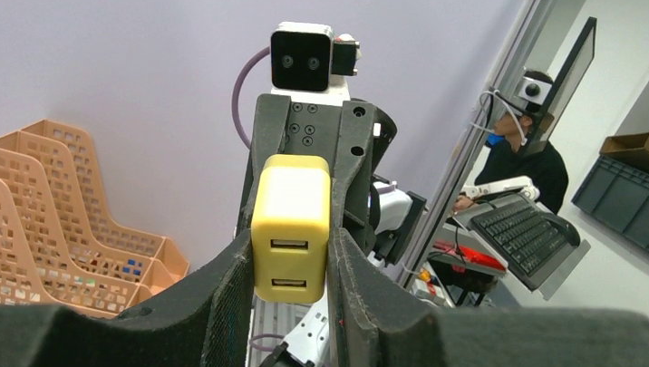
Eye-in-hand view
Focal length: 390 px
closer to camera (point 394,290 vs point 440,198): Point 394,290
Euclidean point 631,8–point 440,198: 277 centimeters
point 631,8 depth: 260 centimeters
nearer to lens (point 576,117 / point 382,124): Point 382,124
